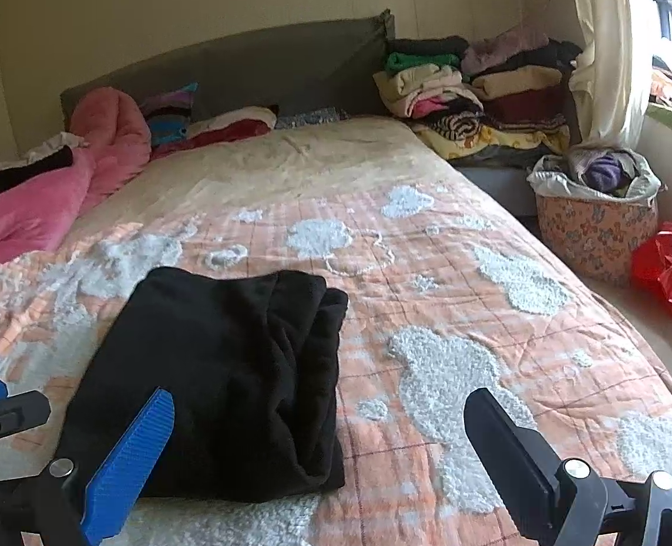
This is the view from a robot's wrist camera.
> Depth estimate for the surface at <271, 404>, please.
17.5 cm
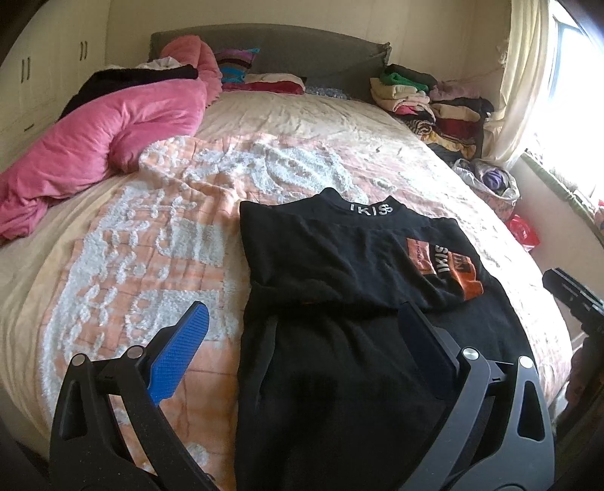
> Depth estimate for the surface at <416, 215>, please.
41.3 cm
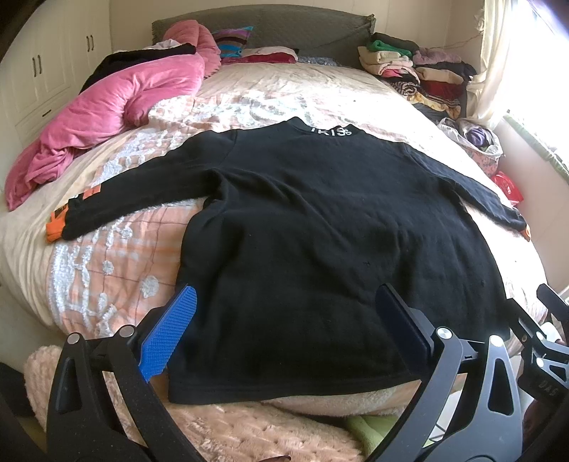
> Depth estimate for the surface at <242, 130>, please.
38.2 cm
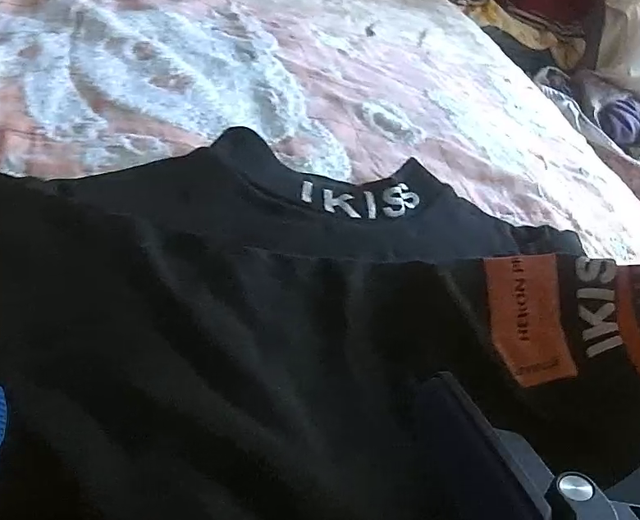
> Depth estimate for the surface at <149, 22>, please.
40.4 cm
